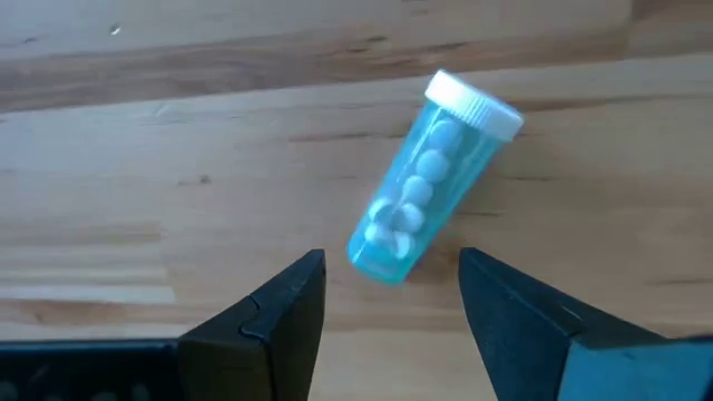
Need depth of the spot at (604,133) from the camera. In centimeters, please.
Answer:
~10.5 centimeters
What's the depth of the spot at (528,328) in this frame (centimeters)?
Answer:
~7.0 centimeters
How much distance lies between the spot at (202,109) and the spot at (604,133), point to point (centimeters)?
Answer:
~12.8 centimeters
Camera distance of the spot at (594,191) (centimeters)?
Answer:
~11.1 centimeters
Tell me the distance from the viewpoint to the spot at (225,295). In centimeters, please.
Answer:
~15.2 centimeters
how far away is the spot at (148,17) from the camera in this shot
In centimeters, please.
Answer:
~11.6 centimeters
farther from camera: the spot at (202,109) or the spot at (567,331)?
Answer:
The spot at (202,109)
